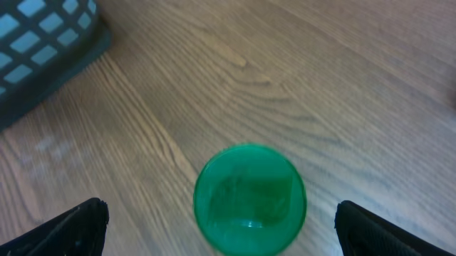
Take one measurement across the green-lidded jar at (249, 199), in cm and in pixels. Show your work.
True size ≈ 6.4 cm
Opposite edges: (194, 199), (306, 199)
Size in pixels = 306 − 194 = 112 px
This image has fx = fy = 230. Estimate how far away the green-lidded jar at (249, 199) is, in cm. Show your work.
Depth = focal length × true size / size in pixels = 230 × 6.4 / 112 = 13.1 cm
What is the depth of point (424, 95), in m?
0.215
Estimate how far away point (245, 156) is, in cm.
14.1
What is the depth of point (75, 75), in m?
0.321
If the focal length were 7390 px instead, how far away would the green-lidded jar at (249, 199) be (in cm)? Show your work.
Depth = focal length × true size / size in pixels = 7390 × 6.4 / 112 = 422.3 cm
